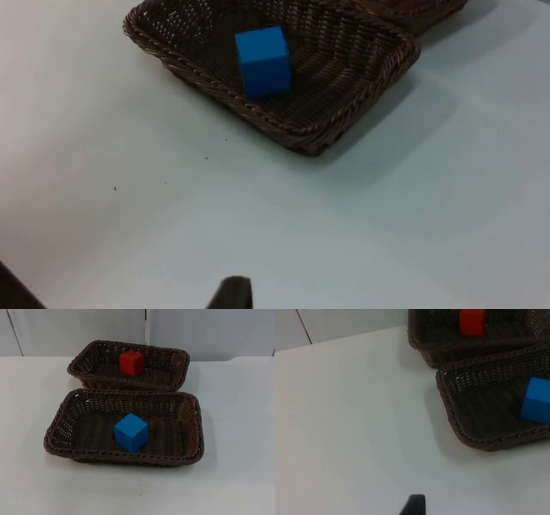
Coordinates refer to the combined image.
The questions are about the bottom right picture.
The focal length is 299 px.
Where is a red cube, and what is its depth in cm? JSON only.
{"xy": [471, 320], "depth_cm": 63.5}
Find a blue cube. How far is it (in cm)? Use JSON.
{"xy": [540, 400], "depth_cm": 46.4}
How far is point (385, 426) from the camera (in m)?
0.533
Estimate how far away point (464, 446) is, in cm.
49.4
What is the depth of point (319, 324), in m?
0.683
